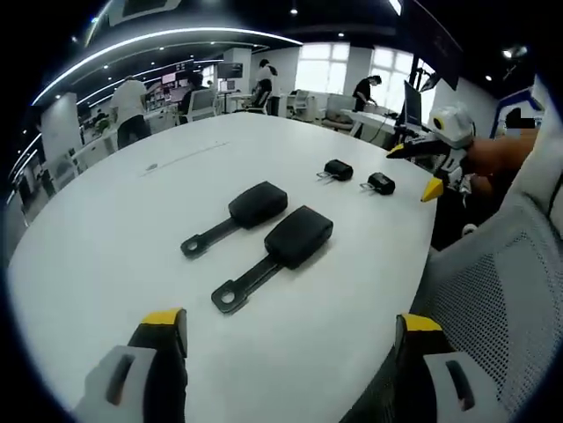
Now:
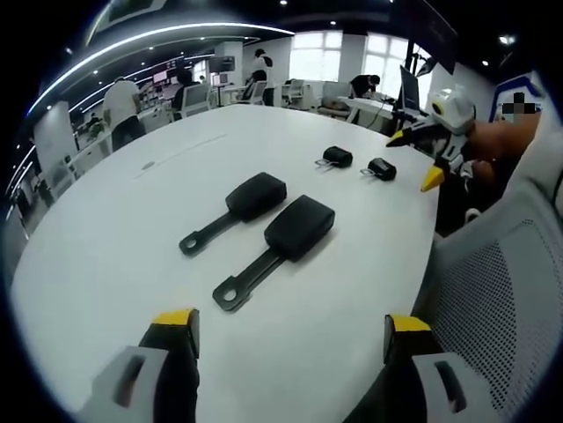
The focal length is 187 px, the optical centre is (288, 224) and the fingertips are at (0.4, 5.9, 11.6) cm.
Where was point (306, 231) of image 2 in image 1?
[305, 240]
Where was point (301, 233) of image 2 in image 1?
[300, 241]
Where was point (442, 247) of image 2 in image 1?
[437, 260]
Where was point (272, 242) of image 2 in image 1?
[271, 249]
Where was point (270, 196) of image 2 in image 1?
[271, 204]
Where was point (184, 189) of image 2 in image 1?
[187, 192]
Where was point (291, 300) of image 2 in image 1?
[288, 306]
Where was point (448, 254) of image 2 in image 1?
[442, 266]
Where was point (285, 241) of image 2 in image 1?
[284, 249]
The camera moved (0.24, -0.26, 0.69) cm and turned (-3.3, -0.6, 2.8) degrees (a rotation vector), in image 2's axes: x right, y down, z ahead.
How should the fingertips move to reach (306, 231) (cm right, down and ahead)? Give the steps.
Match in image 1: (305, 240)
Lens distortion: small
Without the rotation = (305, 240) rotated by (3.3, 0.6, -2.8) degrees = (307, 228)
Shift in y = 228 - 231 = -3 px, too small to triangulate
Depth by eye ≈ 18.8 cm
Right of the camera = (x - centre x) × depth / focal length = (306 - 288) × 18.8 / 187 = 1.8 cm
Down from the camera = (y - centre y) × depth / focal length = (231 - 224) × 18.8 / 187 = 0.7 cm
Offset = (right, down, depth) - fingertips = (1.8, 0.7, 18.8) - (0.4, 5.9, 11.6) = (1.4, -5.2, 7.2) cm
Is that point where the fingertips would close? no
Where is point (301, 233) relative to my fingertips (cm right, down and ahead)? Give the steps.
Match in image 1: (300, 241)
Lens distortion: small
Without the rotation = (300, 241) rotated by (3.3, 0.6, -2.8) degrees = (302, 230)
Shift in y = 230 - 233 = -3 px, too small to triangulate
Depth by eye ≈ 18.7 cm
Right of the camera = (x - centre x) × depth / focal length = (301 - 288) × 18.7 / 187 = 1.3 cm
Down from the camera = (y - centre y) × depth / focal length = (233 - 224) × 18.7 / 187 = 0.9 cm
Offset = (right, down, depth) - fingertips = (1.3, 0.9, 18.7) - (0.4, 5.9, 11.6) = (0.9, -5.0, 7.1) cm
Is that point where the fingertips would close? no
